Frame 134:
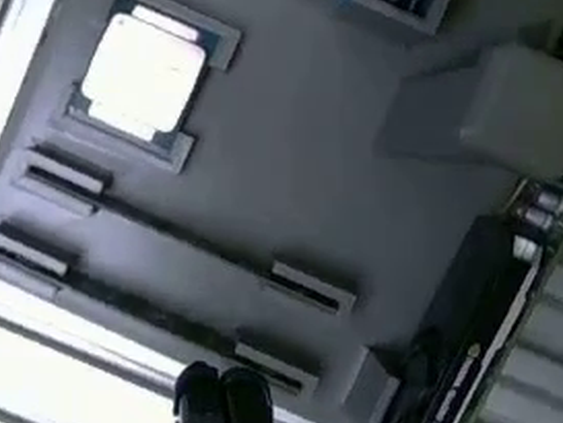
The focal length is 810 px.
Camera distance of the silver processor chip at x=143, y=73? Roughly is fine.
32 cm

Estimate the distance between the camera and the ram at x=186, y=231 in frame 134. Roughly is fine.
34 cm

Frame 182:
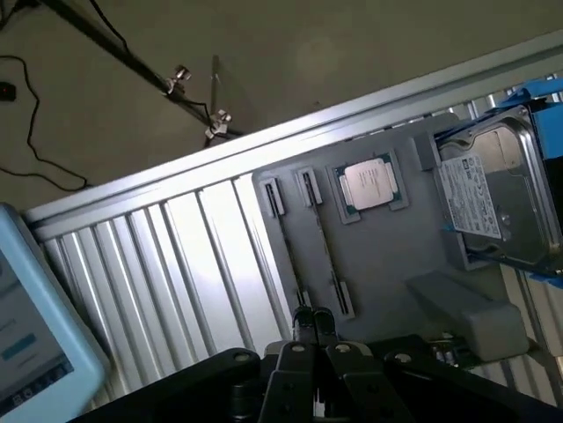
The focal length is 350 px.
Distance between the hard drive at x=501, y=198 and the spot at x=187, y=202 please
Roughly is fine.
27 cm

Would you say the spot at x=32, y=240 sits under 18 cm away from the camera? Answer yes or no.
no

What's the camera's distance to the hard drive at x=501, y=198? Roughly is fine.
22 cm

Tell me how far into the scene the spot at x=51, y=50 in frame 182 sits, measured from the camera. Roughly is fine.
127 cm

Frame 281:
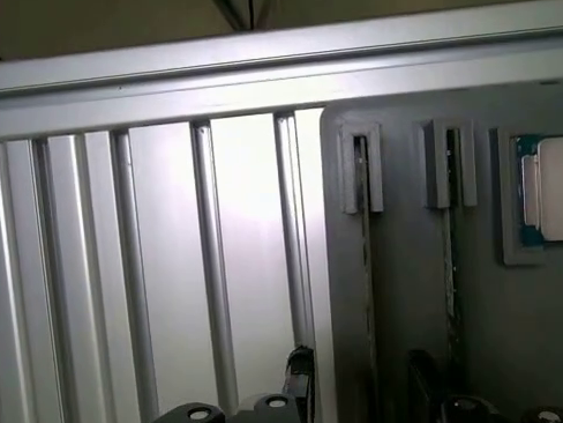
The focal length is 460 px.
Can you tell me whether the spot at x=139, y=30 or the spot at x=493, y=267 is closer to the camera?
the spot at x=493, y=267

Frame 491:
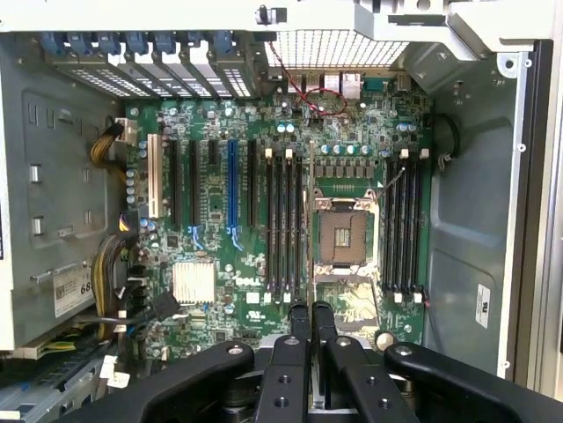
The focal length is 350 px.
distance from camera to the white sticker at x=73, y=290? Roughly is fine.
30 cm

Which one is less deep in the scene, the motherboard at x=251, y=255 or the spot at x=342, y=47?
the spot at x=342, y=47

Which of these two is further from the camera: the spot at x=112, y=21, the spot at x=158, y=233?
the spot at x=158, y=233

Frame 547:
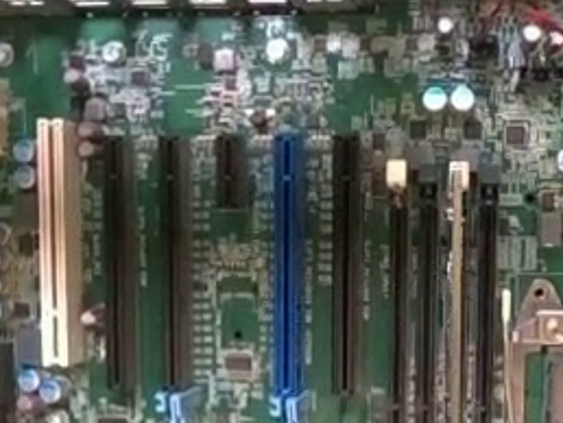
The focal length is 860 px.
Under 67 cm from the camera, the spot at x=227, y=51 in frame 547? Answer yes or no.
yes

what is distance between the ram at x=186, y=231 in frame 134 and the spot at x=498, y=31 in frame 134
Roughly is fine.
15 cm

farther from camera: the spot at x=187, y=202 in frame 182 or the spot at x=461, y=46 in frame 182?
the spot at x=461, y=46 in frame 182

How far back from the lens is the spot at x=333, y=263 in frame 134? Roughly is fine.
35 cm

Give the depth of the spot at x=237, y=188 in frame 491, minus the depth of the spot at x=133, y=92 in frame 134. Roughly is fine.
5 cm

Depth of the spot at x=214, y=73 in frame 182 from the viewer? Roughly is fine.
122 cm

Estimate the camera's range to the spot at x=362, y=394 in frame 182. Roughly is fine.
8 cm

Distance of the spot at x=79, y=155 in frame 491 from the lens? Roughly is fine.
30 cm

